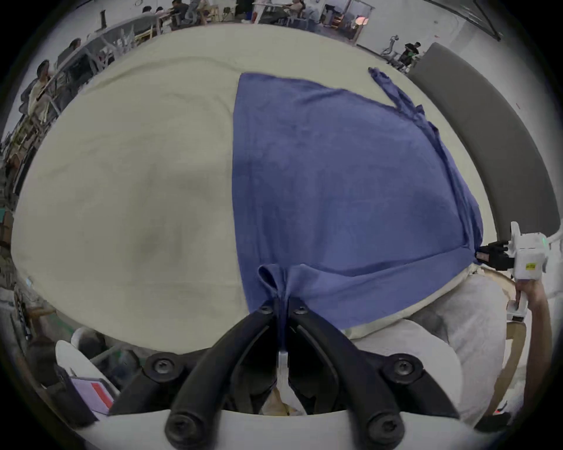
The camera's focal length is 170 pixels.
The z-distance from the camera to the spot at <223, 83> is 0.20 metres.
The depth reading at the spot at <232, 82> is 0.20 metres.
